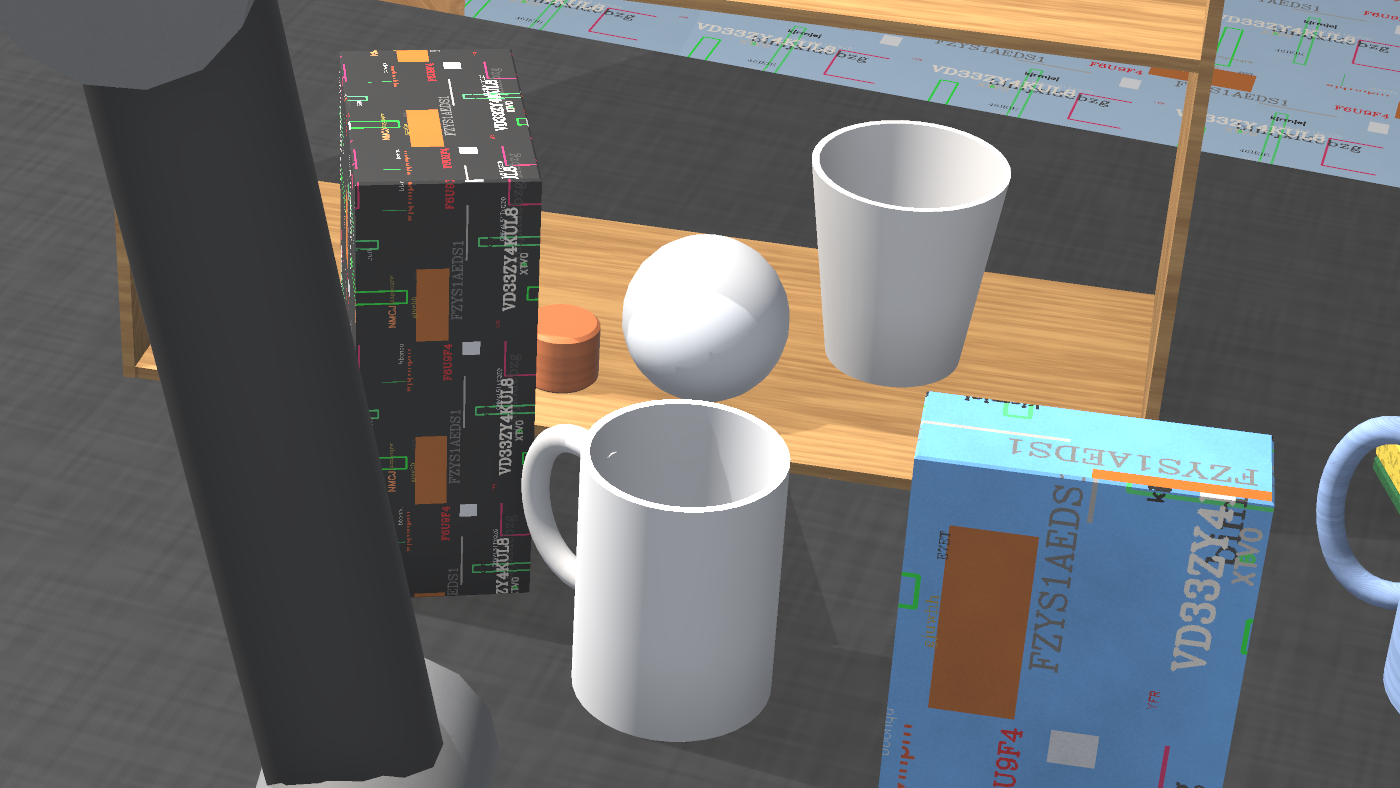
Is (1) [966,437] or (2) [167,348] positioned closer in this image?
(2) [167,348]

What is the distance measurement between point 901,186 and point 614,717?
313 millimetres

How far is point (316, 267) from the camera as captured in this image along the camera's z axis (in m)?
0.729

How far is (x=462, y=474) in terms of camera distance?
1067mm

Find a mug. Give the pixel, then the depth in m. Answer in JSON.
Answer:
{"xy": [669, 568], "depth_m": 0.992}

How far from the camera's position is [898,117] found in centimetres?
145.2

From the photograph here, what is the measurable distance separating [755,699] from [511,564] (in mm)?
111

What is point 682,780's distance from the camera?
101.1 centimetres

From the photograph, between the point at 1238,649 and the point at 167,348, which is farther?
the point at 1238,649

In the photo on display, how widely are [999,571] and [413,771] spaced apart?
0.607ft

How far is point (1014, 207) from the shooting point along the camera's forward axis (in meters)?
1.379

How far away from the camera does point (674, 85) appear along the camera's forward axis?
4.818ft

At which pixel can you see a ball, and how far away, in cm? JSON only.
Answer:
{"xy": [705, 318], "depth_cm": 116.6}

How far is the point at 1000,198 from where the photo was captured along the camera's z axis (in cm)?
119.2

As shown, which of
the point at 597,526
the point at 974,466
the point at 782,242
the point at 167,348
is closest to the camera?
the point at 167,348

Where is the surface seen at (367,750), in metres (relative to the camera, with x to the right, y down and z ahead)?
(-0.087, 0.093, 0.789)

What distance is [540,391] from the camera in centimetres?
120.9

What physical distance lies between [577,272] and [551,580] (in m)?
0.223

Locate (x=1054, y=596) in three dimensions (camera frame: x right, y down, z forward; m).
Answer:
(0.103, 0.059, 0.876)
